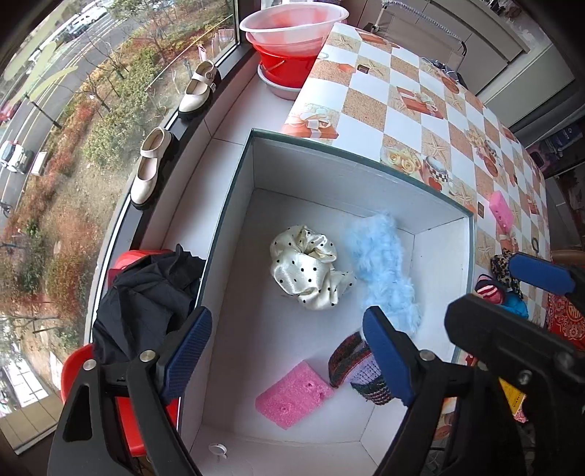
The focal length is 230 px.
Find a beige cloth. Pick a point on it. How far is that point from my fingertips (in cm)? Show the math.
Where the fingertips would meet: pixel (286, 308), depth ≈ 13.1 cm
Beige cloth: pixel (303, 255), depth ≈ 16.9 cm
Forward = object depth - fingertip depth = 16.9 - 13.1 = 3.8 cm
Right of the fingertips ≈ 1.3 cm
Down from the fingertips ≈ -3.1 cm
Distance = √(forward² + right² + down²) = √(3.8² + 1.3² + (-3.1)²) = 5.1 cm
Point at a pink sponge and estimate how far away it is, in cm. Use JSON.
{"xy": [301, 390], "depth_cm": 18.5}
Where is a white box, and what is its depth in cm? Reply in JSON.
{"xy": [289, 181], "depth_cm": 20.0}
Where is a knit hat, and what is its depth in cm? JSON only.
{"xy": [352, 362], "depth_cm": 17.8}
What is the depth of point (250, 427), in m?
0.19
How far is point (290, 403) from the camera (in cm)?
18.3
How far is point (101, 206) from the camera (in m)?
0.97
